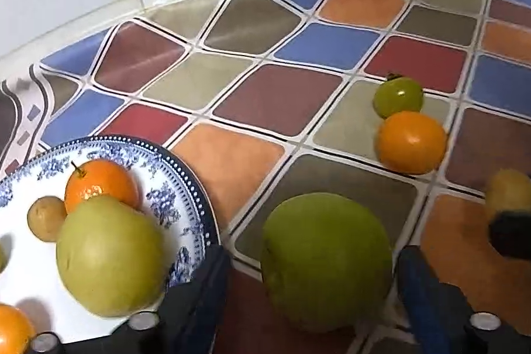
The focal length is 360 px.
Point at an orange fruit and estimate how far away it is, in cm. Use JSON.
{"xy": [410, 139], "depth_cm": 16.5}
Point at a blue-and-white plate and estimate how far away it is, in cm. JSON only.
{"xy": [30, 284], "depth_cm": 14.3}
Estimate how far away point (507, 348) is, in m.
0.063
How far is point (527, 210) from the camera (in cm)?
11.8
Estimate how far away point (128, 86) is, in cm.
27.3
